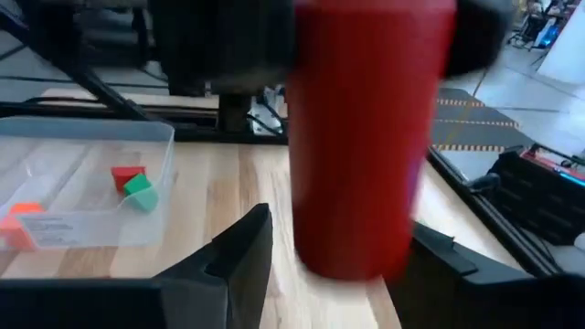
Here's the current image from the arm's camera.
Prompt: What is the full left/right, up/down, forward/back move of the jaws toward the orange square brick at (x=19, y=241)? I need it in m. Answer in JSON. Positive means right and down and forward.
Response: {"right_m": -0.286, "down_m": 0.118, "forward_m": 0.151}

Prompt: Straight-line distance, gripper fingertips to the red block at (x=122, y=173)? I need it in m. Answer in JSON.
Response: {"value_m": 0.356}

